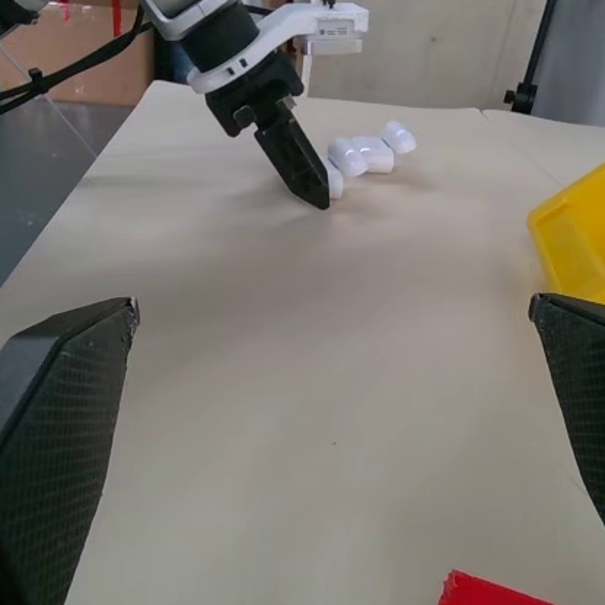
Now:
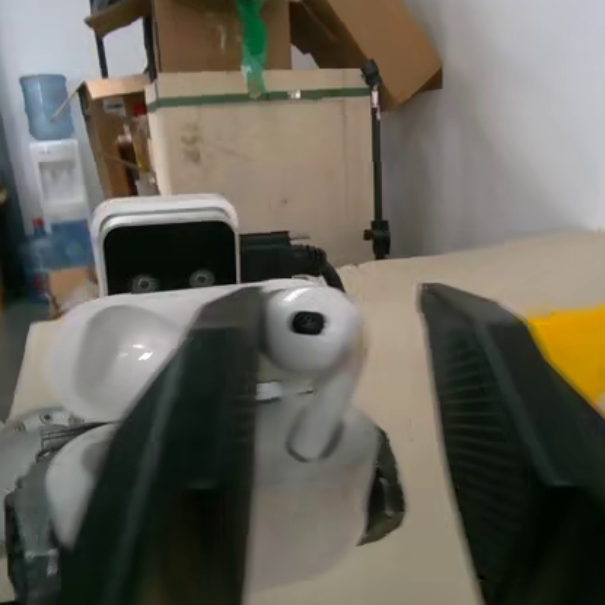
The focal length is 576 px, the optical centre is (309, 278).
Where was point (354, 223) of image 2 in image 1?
[501, 82]
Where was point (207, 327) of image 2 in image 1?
on the gripper
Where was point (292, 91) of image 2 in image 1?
out of view
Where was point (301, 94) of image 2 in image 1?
out of view
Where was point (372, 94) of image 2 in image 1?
out of view
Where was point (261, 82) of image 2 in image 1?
out of view
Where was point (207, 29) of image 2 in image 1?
out of view
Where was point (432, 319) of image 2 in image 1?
on the gripper
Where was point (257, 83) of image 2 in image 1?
out of view
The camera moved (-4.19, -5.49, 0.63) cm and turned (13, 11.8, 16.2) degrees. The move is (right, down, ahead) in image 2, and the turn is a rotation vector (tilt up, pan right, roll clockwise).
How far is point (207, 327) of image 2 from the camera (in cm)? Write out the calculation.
Match in image 1: it moves with the camera, so can't triangulate
Depth ≈ 7.8 cm
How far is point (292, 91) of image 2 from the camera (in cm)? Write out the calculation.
Match in image 1: out of view, so can't triangulate
Depth ≈ 100.3 cm
